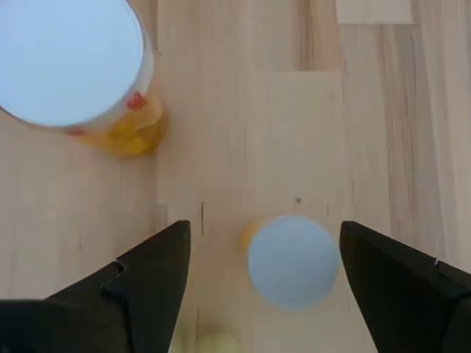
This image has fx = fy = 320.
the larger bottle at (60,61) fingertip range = 3.2 inches
